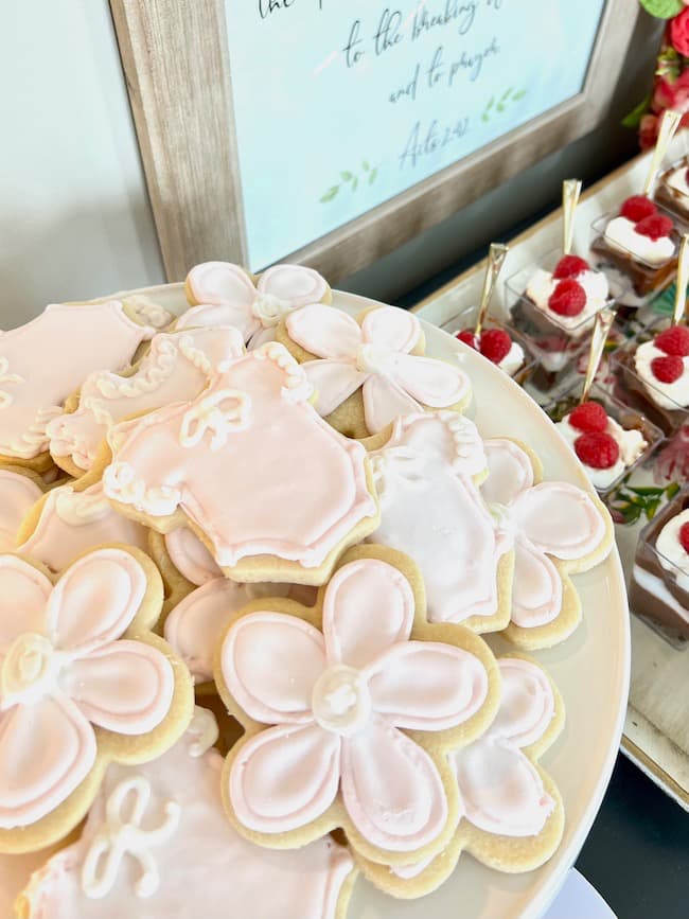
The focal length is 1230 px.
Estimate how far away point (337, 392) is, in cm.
40.3
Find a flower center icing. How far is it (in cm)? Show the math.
Pixel: (341, 700)
Opposite edges: (337, 664), (345, 735)
Apparent size = √((345 − 337)² + (735 − 664)²) = 71 px
True size ≈ 2.0 cm
Depth = focal length × true size ÷ apparent size = 1230 × 2.0 ÷ 71 = 34.6 cm
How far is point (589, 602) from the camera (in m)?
0.396
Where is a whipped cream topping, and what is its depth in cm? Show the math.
Pixel: (622, 440)
Opposite edges: (555, 426), (636, 459)
Apparent size = √((636 − 555)² + (459 − 426)²) = 87 px
True size ≈ 3.9 cm
Depth = focal length × true size ÷ apparent size = 1230 × 3.9 ÷ 87 = 55.1 cm
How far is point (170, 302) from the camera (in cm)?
44.4
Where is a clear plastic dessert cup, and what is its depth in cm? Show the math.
Pixel: (618, 428)
Opposite edges: (560, 391), (642, 464)
Apparent size = √((642 − 560)² + (464 − 391)²) = 110 px
True size ≈ 5.0 cm
Depth = focal length × true size ÷ apparent size = 1230 × 5.0 ÷ 110 = 55.9 cm
